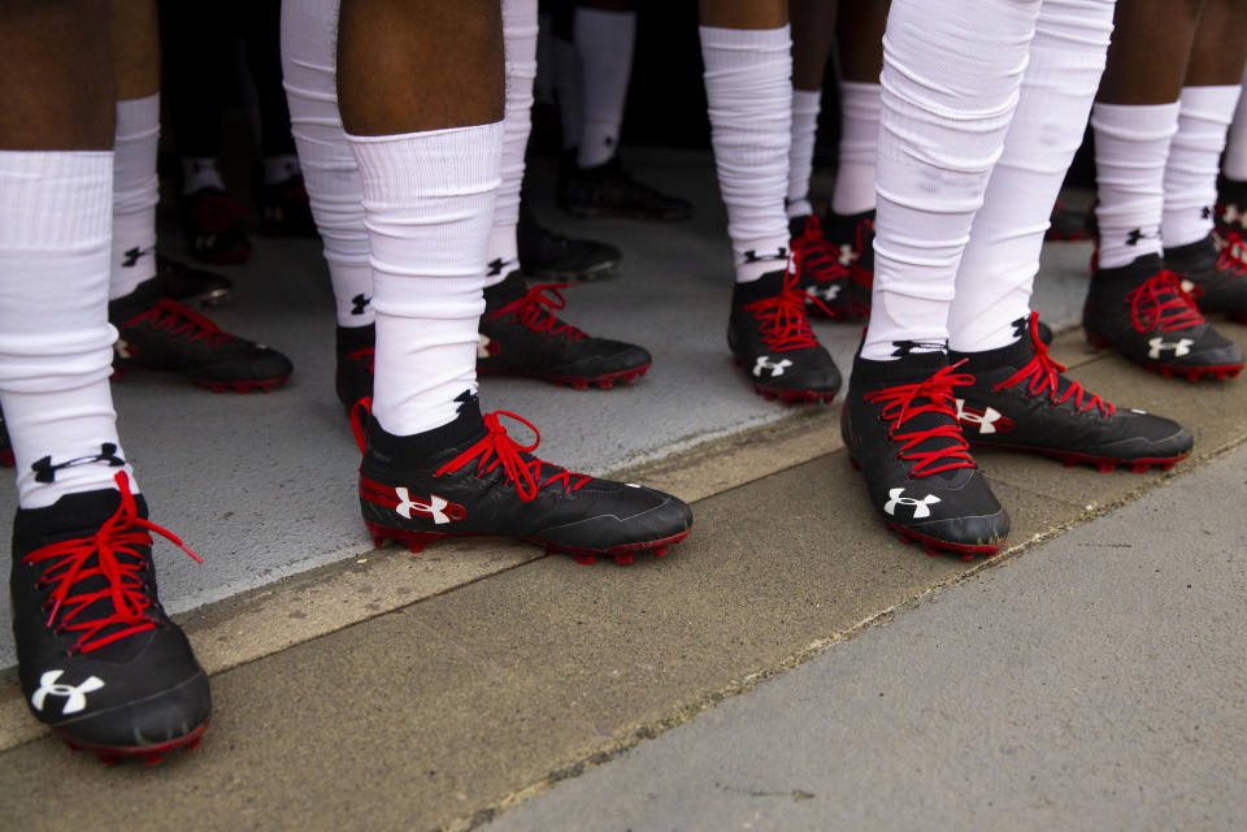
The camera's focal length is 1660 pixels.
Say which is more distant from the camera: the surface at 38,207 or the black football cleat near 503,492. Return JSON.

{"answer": "black football cleat near 503,492"}

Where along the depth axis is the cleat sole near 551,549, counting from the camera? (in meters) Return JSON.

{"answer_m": 1.48}

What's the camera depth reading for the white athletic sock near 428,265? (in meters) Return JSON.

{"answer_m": 1.40}

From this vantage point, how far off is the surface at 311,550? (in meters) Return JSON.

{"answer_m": 1.48}

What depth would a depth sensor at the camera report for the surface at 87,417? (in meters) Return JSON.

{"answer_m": 1.28}

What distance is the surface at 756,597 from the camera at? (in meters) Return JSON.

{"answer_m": 1.42}

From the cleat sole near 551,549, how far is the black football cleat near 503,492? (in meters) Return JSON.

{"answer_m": 0.07}

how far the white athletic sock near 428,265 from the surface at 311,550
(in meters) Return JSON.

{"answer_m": 0.29}

